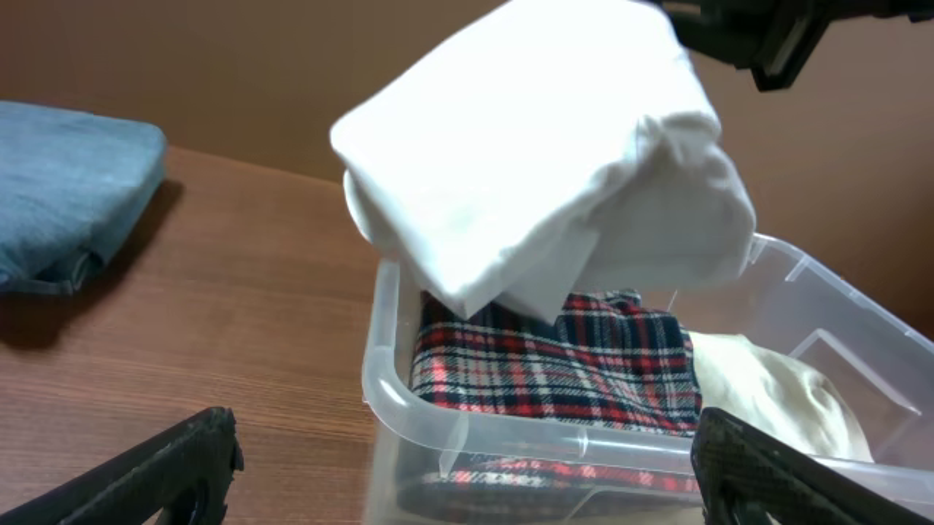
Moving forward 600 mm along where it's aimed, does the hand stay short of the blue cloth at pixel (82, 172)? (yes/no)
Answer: no
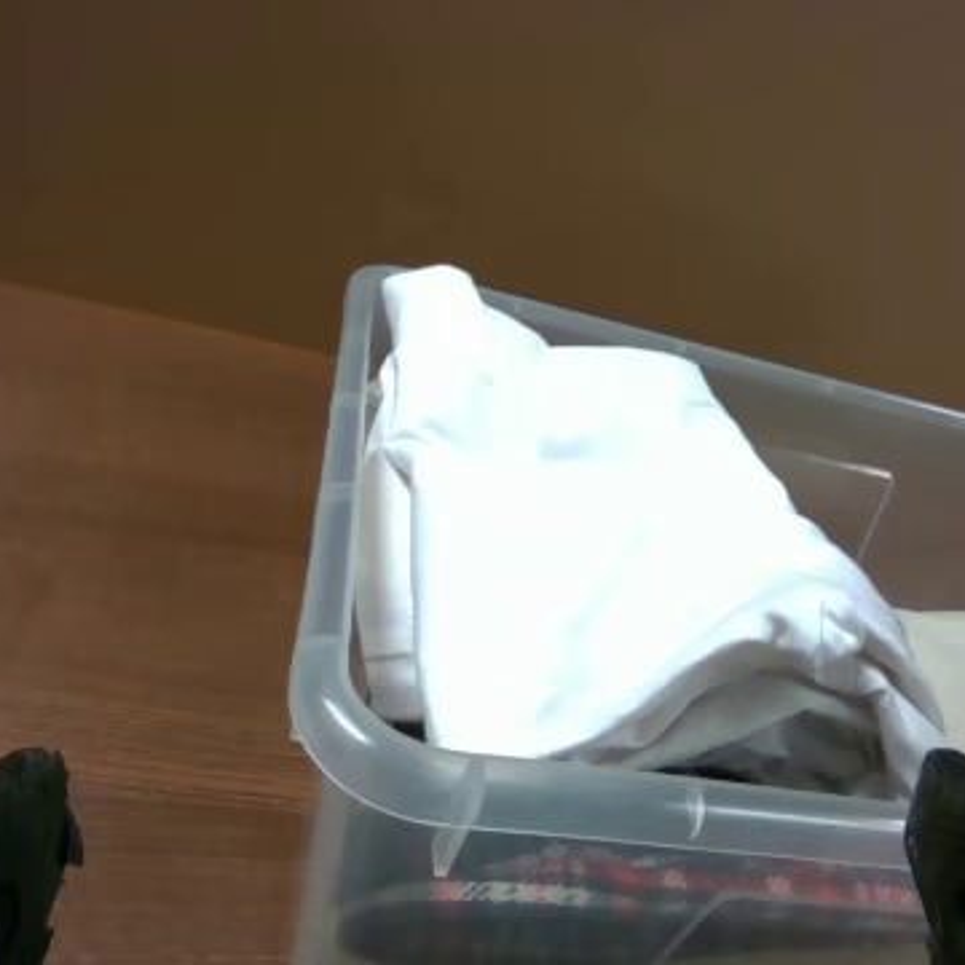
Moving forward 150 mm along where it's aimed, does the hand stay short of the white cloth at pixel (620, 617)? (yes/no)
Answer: no
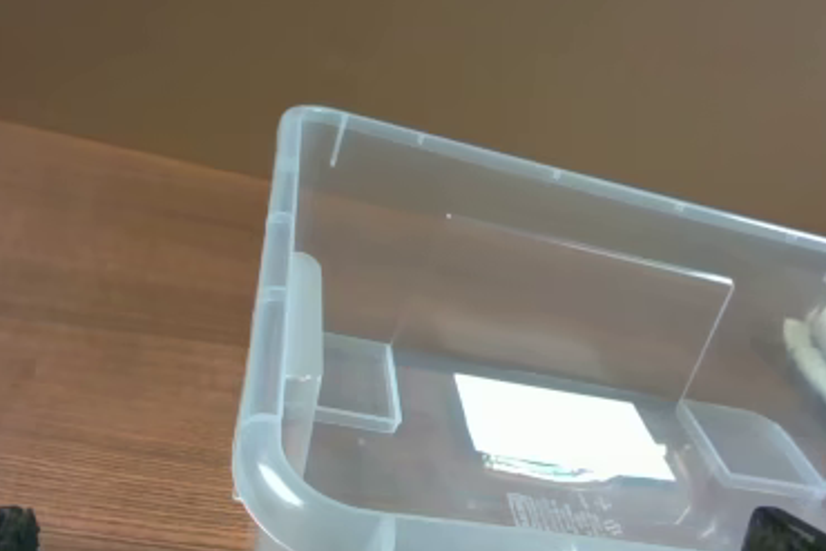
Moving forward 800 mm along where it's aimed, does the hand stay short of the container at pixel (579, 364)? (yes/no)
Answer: no
